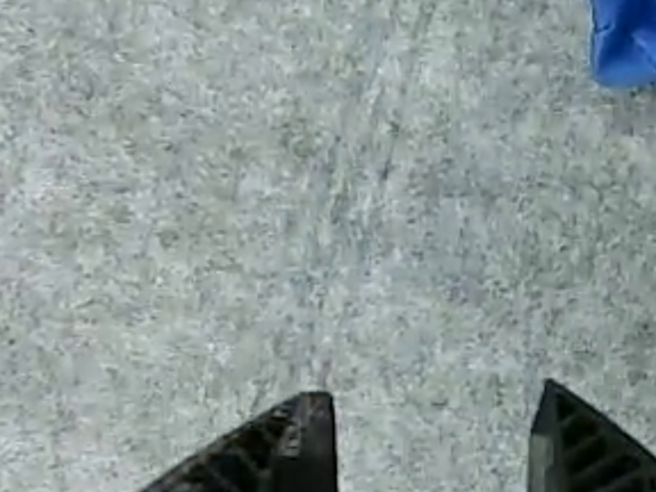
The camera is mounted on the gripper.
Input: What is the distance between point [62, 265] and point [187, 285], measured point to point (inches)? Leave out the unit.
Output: 1.2
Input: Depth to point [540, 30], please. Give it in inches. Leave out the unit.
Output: 8.5
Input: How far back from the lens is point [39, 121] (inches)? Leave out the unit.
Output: 9.5
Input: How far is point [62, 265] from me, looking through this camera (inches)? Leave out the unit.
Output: 9.5
